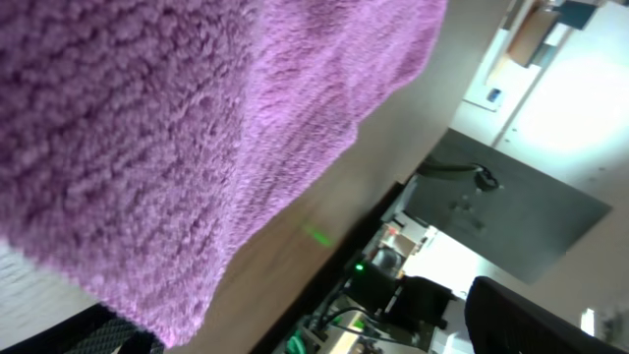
**Need depth of the point at (492,128) from the camera.**
Approximately 3.208 m.

**the depth at the point at (474,149)?**
Around 3.189 m.

**Which sits further from the lens, the point at (417,76) or the point at (206,335)?**
That's the point at (417,76).

**What's the spatial distance between the point at (492,128) and the point at (399,135)?**
Roughly 3.294 m.

**Could you tell me how far apart the point at (417,76) and the point at (565,227) really are?**
~3.479 m

**Which lies at the greater depth: the point at (565,227) or the point at (257,191)?**
That's the point at (565,227).

